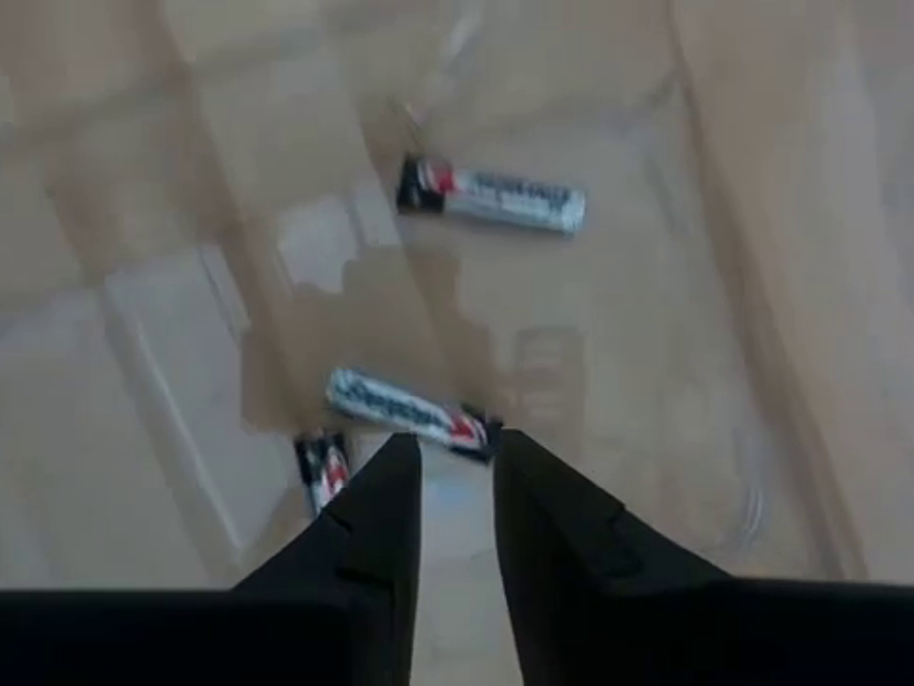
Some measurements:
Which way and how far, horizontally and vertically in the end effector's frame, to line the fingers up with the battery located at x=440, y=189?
Right 0.5cm, up 3.6cm

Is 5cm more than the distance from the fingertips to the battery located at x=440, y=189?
No

